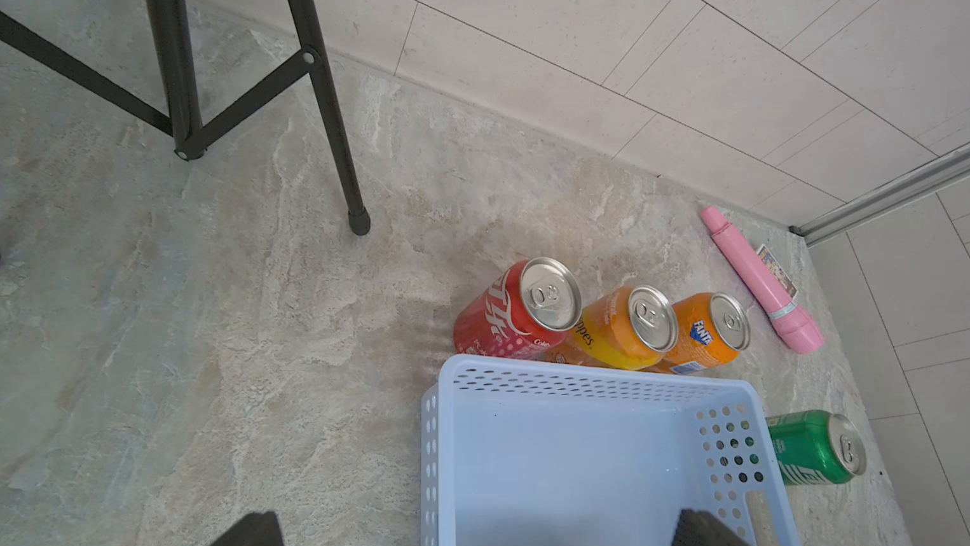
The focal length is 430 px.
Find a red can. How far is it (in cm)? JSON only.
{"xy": [520, 319], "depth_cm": 29.5}
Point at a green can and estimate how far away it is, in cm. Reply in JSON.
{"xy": [817, 441], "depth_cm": 39.1}
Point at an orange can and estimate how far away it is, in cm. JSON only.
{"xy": [627, 329], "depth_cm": 33.0}
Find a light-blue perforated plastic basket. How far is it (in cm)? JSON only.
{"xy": [567, 457], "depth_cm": 38.7}
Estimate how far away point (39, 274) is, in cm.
26.9
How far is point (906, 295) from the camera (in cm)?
66.5
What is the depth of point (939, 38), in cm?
47.7
